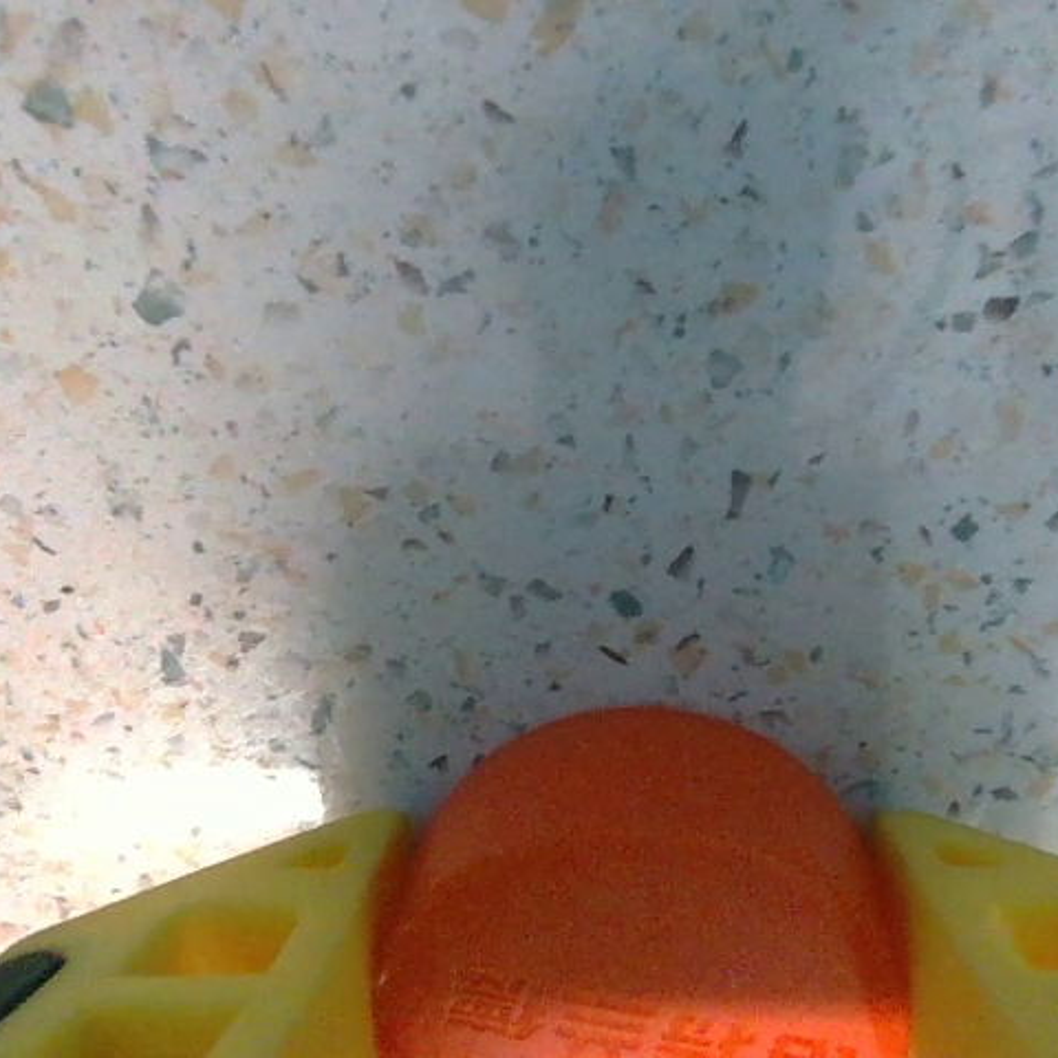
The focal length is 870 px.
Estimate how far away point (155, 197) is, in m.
0.07
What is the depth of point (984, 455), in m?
0.08
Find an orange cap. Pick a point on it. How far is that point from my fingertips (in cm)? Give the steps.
Where the fingertips would meet: pixel (642, 858), depth ≈ 9.3 cm
Orange cap: pixel (638, 882), depth ≈ 7.3 cm
Ahead = object depth − fingertip depth = 7.3 − 9.3 = -2.0 cm
Right of the fingertips ≈ -0.1 cm
Down from the fingertips ≈ -0.5 cm
Distance = √(ahead² + right² + down²) = √((-2.0)² + (-0.1)² + (-0.5)²) = 2.1 cm
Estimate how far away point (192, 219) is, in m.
0.07
